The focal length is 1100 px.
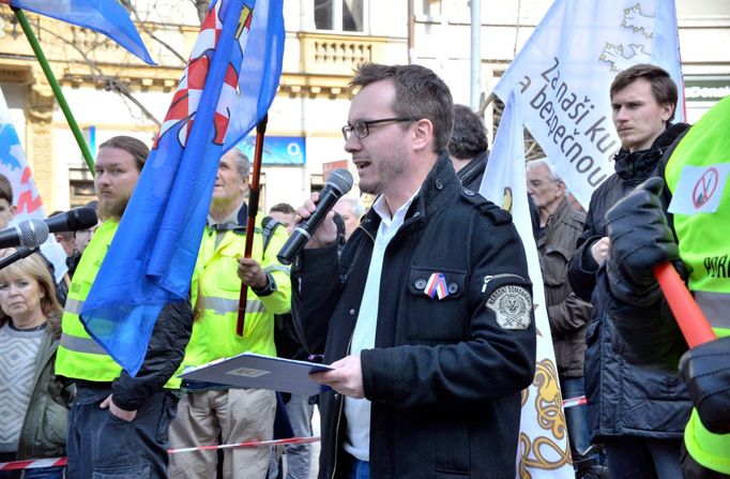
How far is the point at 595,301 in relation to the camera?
14.4 ft

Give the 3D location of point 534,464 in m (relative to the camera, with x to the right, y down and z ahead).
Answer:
(0.66, 0.87, 4.28)

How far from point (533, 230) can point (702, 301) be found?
2856 millimetres

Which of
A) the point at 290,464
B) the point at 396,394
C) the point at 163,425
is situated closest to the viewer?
the point at 396,394

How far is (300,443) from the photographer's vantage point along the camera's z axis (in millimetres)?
7668

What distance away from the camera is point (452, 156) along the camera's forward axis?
17.0ft

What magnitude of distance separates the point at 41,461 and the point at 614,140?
11.7 ft

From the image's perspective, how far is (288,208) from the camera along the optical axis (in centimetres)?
1117

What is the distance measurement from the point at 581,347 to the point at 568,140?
4.72ft

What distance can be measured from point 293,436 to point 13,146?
9.03 ft

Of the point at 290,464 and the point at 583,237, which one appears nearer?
the point at 583,237

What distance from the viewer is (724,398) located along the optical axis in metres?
2.00

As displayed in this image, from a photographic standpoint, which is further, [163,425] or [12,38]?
[12,38]

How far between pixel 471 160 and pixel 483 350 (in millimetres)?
2118

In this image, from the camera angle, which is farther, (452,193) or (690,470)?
(452,193)

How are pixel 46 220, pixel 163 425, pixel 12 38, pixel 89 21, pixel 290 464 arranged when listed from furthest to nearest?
pixel 12 38 > pixel 290 464 > pixel 89 21 > pixel 163 425 > pixel 46 220

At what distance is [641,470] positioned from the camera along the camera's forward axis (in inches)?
166

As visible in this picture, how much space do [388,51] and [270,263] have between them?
17.7 metres

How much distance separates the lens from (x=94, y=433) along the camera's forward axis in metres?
5.20

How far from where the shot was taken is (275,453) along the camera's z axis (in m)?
7.36

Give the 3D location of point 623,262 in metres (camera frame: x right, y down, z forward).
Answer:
(0.53, 0.05, 2.27)

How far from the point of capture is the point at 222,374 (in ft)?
11.1

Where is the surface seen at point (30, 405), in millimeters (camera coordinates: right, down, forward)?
(-1743, 865, 5754)
